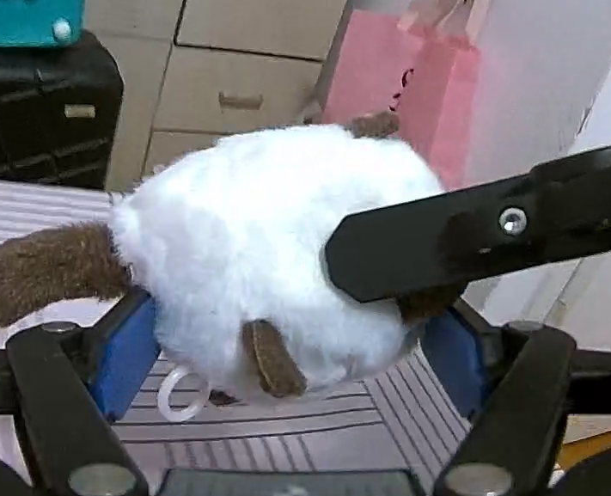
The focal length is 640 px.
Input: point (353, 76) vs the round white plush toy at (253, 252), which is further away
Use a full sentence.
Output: Of point (353, 76) and the round white plush toy at (253, 252), the one farther from the camera is point (353, 76).
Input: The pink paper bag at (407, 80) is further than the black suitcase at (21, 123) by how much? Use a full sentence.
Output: Along the optical axis, the pink paper bag at (407, 80) is offset behind the black suitcase at (21, 123) by 135 millimetres.
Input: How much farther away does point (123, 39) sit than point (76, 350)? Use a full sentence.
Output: Seen from the camera, point (123, 39) lies further off than point (76, 350) by about 997 millimetres.
